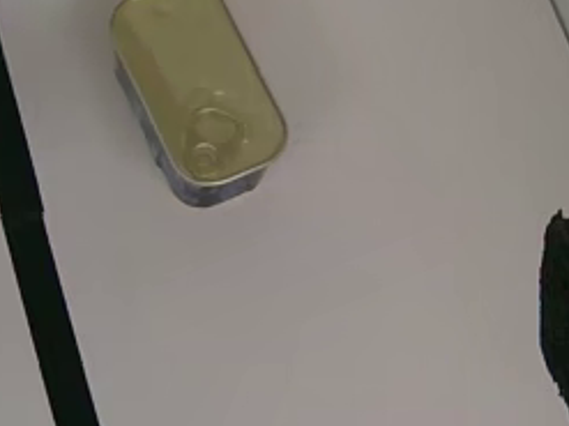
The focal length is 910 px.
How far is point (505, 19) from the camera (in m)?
0.511
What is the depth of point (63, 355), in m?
0.408
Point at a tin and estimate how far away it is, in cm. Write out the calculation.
Location: (199, 88)
Endpoints: (138, 116), (252, 59)
Apparent size = √((252 - 138)² + (116 - 59)²) = 127 px
Actual size ≈ 5.9 cm
Depth = focal length × actual size / apparent size = 910 × 5.9 / 127 = 42.3 cm
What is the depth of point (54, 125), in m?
0.442
